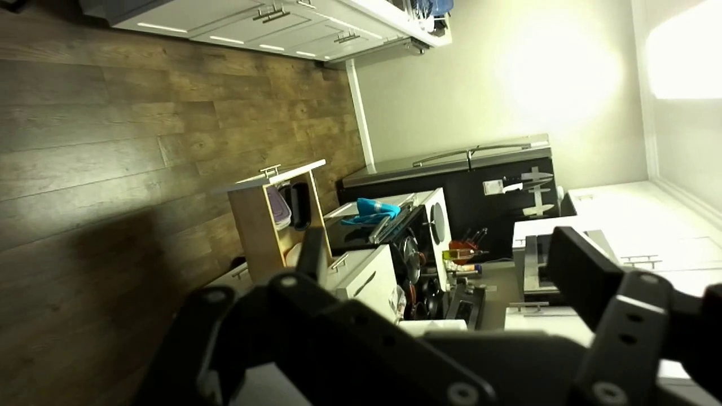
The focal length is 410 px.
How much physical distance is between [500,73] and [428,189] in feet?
4.261

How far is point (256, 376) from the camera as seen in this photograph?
5.719 feet

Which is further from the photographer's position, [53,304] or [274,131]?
[274,131]

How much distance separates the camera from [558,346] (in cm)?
9.4

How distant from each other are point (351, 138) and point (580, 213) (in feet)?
7.285

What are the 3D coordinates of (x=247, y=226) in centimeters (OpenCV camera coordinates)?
(-46.2, 9.2, 165.0)

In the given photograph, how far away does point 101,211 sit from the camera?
1.649 metres

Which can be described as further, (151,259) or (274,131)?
(274,131)

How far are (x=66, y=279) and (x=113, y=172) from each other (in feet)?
1.546

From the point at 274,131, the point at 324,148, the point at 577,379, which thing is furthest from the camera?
the point at 324,148

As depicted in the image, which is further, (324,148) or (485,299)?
(324,148)

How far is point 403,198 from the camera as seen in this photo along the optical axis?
310.4cm

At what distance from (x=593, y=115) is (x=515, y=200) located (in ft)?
3.754

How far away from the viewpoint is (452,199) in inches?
129.88

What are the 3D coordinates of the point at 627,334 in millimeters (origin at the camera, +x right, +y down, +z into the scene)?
(56, 28, 88)

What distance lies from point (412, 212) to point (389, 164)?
171.1 centimetres

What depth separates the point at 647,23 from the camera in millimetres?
3036

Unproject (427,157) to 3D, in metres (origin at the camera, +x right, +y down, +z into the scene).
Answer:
(0.595, -0.430, 3.840)

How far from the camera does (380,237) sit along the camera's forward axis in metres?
2.067

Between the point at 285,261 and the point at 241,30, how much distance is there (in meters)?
1.306

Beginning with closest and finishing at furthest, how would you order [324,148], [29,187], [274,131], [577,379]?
[577,379] → [29,187] → [274,131] → [324,148]

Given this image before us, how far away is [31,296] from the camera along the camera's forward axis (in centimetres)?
138.1

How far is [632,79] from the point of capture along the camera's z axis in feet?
10.951
